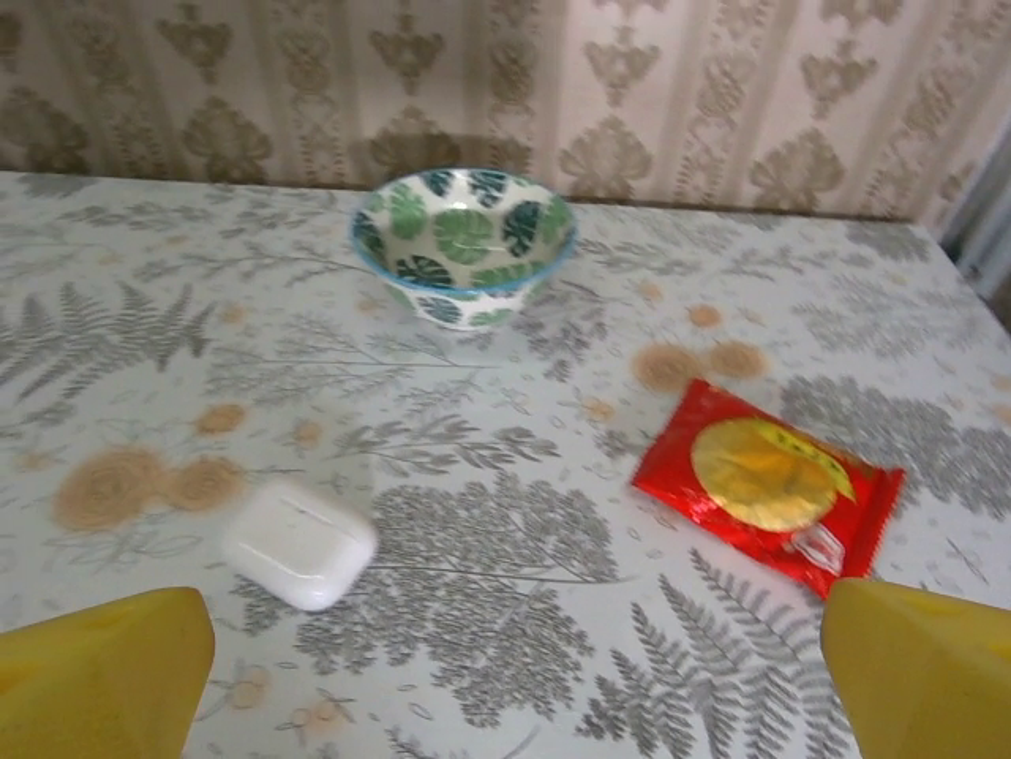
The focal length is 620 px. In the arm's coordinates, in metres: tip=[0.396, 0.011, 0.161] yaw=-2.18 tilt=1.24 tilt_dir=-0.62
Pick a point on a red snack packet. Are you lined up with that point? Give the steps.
Red snack packet: at (770, 483)
Where the gripper would land, going straight down: below the image
Gap right in the image ~ 0.116 m
Gap up in the image ~ 0.117 m
Image right, in the arm's axes = (cos(yaw), sin(yaw)) = (cos(-2.18), sin(-2.18)) = (-0.572, -0.820)
Image up, in the arm's axes = (-sin(yaw), cos(yaw)) = (0.820, -0.572)
Move = gap right * image right + gap up * image up = 0.116 * (-0.572, -0.820) + 0.117 * (0.820, -0.572) = (0.030, -0.162) m
New position = tip + move = (0.396, 0.011) + (0.030, -0.162) = (0.426, -0.151) m
Distance to move = sqrt(0.030**2 + (-0.162)**2) = 0.165 m
Lined up (within 0.02 m)? 0.165 >= 0.02, so no
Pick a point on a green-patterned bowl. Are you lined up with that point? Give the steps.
Green-patterned bowl: at (462, 237)
Where the gripper would land, going straight down: below the image
Gap right in the image ~ -0.026 m
Gap up in the image ~ 0.298 m
Image right, in the arm's axes = (cos(yaw), sin(yaw)) = (cos(-2.18), sin(-2.18)) = (-0.572, -0.820)
Image up, in the arm's axes = (-sin(yaw), cos(yaw)) = (0.820, -0.572)
Move = gap right * image right + gap up * image up = -0.026 * (-0.572, -0.820) + 0.298 * (0.820, -0.572) = (0.259, -0.149) m
New position = tip + move = (0.396, 0.011) + (0.259, -0.149) = (0.655, -0.138) m
Distance to move = sqrt(0.259**2 + (-0.149)**2) = 0.299 m
Lined up (within 0.02 m)? 0.299 >= 0.02, so no
